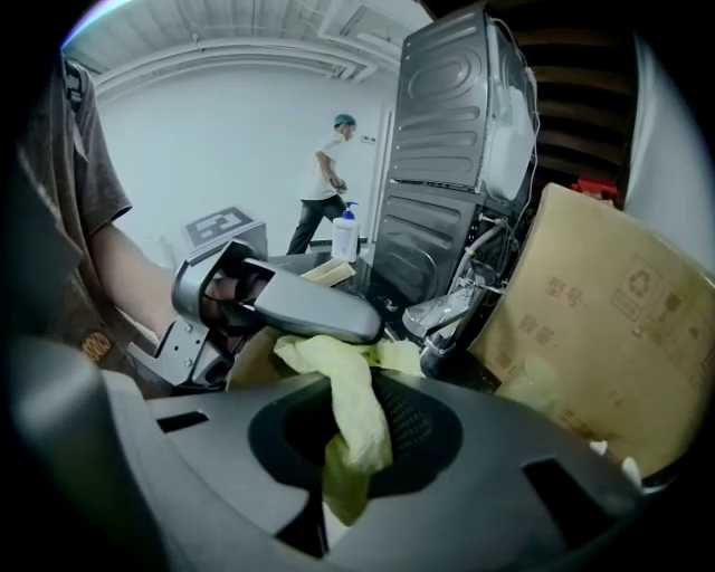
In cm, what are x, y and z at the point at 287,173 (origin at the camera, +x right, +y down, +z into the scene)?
(-81.1, -123.7, 167.6)

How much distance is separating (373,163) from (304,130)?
1001 mm

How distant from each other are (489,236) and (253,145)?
2.216 m

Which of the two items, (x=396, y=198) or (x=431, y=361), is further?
(x=396, y=198)

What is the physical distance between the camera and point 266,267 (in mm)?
101

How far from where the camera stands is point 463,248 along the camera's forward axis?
20.02 inches

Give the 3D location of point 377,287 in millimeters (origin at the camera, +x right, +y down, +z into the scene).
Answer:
(52, 19, 452)

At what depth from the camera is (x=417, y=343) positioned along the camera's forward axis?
29.7 centimetres

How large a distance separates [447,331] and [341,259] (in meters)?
0.401

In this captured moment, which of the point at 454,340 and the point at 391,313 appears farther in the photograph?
the point at 391,313

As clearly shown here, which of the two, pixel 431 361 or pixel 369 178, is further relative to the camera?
pixel 369 178

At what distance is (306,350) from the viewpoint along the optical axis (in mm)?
103

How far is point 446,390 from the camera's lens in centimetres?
6.1

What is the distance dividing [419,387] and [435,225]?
63.4 centimetres

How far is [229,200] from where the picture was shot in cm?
151.5

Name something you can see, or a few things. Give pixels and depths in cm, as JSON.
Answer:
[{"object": "yellow-green cloth", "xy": [346, 380], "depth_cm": 8.5}]

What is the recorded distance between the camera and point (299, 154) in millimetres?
1620

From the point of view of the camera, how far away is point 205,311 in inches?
3.34
